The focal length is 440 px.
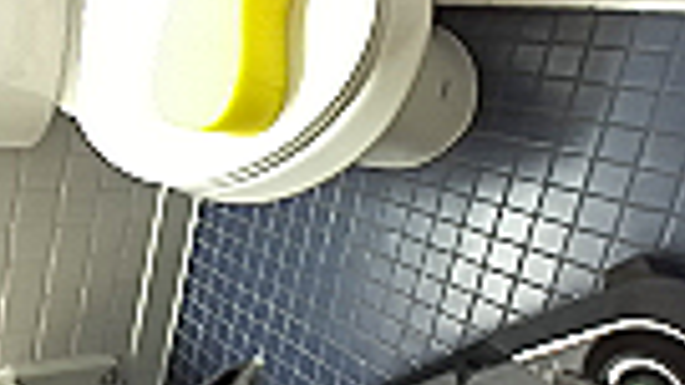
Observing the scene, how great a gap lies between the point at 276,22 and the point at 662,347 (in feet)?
1.518

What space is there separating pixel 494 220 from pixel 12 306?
95.5 cm

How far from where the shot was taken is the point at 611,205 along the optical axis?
2.048 ft

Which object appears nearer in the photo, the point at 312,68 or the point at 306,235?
the point at 312,68

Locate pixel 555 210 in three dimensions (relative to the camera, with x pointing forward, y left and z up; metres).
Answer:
(0.665, -0.314, -0.026)

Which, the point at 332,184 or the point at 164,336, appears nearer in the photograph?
the point at 332,184

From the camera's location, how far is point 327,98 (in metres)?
0.377

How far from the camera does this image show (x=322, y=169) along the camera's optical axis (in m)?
0.447

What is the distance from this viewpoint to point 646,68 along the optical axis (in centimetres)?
60.0

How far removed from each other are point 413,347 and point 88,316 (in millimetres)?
762

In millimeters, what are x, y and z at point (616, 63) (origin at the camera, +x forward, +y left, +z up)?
(621, -379, 180)

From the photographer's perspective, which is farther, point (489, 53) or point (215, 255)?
point (215, 255)

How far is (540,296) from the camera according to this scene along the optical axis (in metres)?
0.676

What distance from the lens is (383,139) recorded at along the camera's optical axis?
62.4 centimetres

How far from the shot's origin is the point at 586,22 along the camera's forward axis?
64.3cm

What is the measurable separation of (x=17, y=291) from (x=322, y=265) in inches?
24.68

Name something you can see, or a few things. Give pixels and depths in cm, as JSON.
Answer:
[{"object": "floor", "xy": [525, 200], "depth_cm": 68.9}]

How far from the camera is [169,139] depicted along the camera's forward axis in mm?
494
